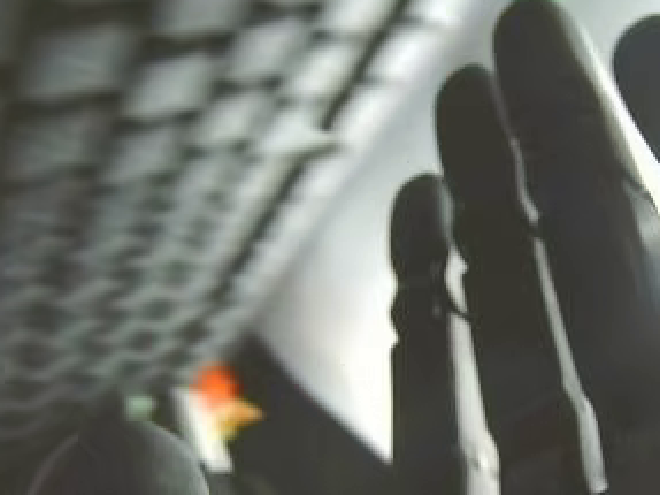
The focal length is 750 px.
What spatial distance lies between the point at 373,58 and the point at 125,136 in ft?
0.197

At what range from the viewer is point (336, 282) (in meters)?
0.488

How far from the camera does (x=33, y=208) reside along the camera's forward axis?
5.82 inches

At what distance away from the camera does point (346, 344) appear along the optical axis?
0.509 meters

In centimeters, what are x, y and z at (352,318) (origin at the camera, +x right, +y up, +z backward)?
(1.4, -4.5, -49.5)

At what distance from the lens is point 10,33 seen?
11.3 cm

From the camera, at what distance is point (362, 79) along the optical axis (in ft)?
0.610

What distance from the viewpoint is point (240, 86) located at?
15.6 cm

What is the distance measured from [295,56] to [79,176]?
4.6cm

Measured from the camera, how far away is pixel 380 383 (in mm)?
509

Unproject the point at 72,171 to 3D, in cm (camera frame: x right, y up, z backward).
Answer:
(-4.2, 1.2, -14.5)

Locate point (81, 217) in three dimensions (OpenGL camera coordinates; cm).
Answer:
(-4.5, 0.5, -16.0)

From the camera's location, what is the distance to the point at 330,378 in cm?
52.8

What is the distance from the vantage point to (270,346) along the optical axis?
549mm
